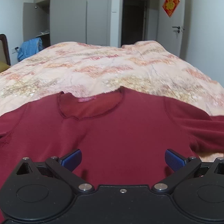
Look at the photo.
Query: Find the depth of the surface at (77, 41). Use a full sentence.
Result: The depth of the surface at (77, 41) is 241 cm.
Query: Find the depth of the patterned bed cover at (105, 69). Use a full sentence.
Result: The depth of the patterned bed cover at (105, 69) is 58 cm.
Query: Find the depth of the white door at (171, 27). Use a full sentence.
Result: The depth of the white door at (171, 27) is 176 cm.
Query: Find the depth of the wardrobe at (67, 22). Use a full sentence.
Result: The depth of the wardrobe at (67, 22) is 215 cm.
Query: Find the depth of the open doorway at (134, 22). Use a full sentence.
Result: The depth of the open doorway at (134, 22) is 346 cm.
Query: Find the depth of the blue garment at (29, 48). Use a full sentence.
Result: The depth of the blue garment at (29, 48) is 194 cm.
